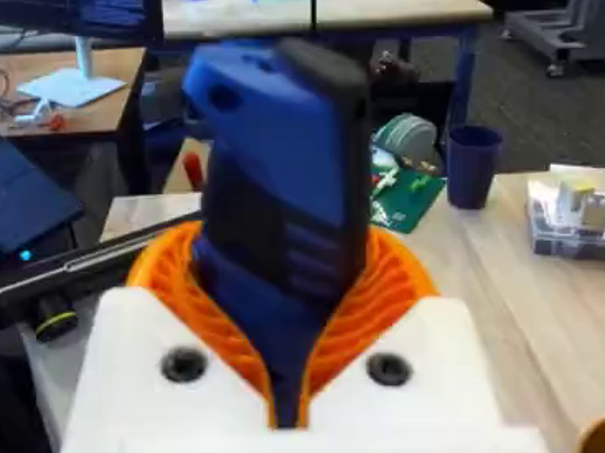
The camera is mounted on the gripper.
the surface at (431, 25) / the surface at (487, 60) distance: 187.2 cm
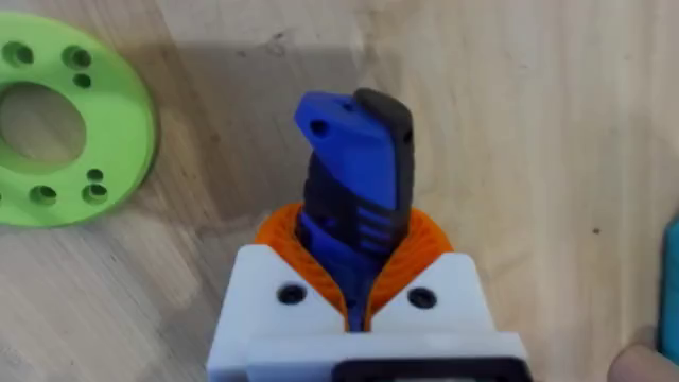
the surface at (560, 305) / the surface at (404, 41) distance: 30.8 cm
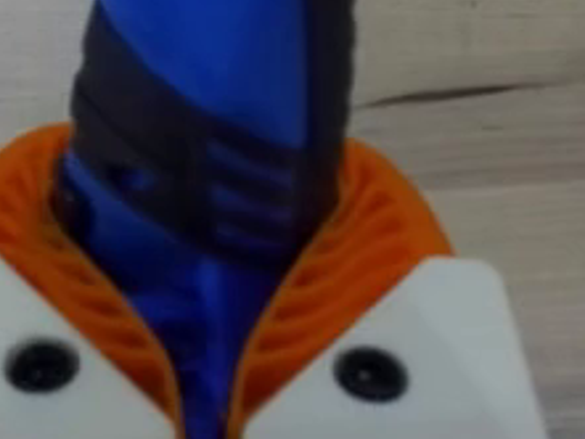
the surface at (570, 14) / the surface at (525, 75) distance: 2.5 cm
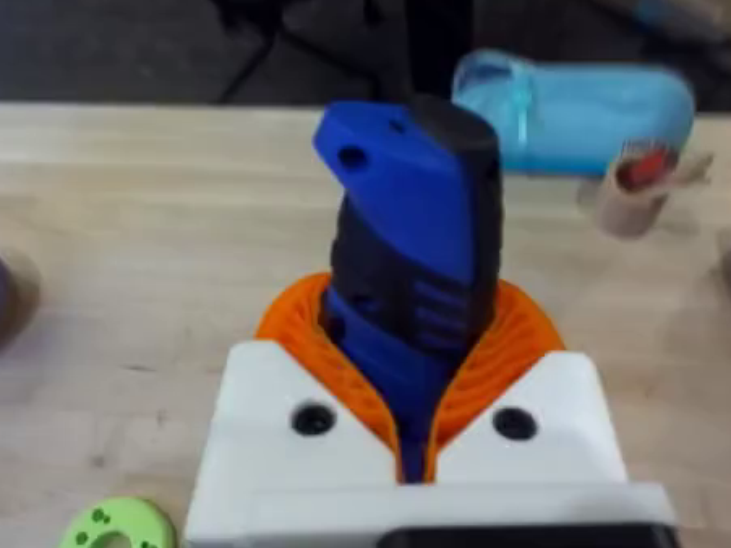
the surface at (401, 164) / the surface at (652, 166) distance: 47.4 cm
